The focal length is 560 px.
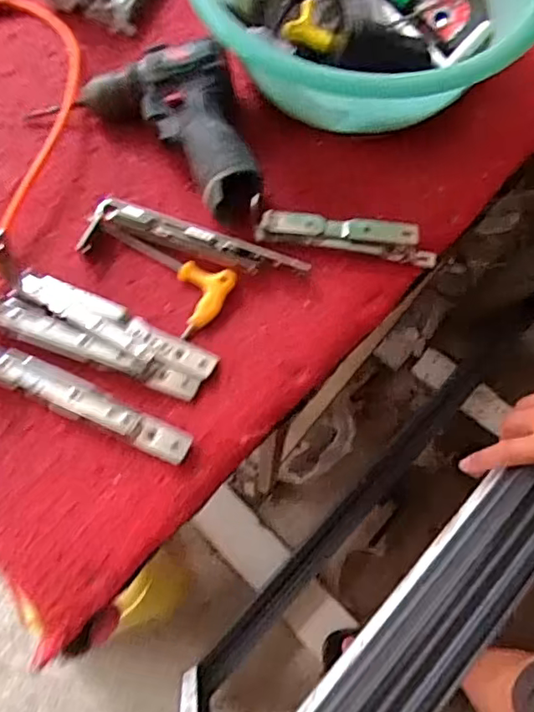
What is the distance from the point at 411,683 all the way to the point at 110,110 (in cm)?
57.5

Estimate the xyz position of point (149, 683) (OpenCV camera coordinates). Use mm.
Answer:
(-241, 671, 1153)

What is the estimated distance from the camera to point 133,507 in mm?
410

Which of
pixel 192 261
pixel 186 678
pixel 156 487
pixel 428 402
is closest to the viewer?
pixel 156 487

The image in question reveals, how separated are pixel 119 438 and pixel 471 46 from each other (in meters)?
0.49

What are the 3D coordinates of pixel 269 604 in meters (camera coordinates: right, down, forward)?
(0.004, 0.488, 1.105)

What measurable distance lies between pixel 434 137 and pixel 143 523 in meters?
0.44

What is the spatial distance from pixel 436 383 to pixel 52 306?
1.06 m

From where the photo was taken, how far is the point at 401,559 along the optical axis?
1.19 m

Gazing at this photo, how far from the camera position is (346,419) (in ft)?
4.13

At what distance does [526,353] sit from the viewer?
1.37 metres

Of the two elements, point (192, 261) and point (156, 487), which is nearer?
point (156, 487)

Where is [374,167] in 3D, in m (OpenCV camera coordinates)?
(0.103, -0.181, 0.538)

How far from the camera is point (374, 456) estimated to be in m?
1.29

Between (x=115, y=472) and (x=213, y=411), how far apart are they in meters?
0.09

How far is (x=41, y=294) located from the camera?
1.510ft

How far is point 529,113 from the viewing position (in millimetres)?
558

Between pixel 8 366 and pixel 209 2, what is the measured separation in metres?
0.34

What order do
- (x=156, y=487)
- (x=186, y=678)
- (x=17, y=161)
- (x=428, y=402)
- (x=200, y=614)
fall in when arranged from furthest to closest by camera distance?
1. (x=428, y=402)
2. (x=200, y=614)
3. (x=186, y=678)
4. (x=17, y=161)
5. (x=156, y=487)

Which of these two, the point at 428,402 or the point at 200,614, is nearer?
the point at 200,614

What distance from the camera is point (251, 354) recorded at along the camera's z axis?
0.46m

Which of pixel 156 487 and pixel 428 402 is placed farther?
pixel 428 402

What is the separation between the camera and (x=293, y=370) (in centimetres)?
45.6
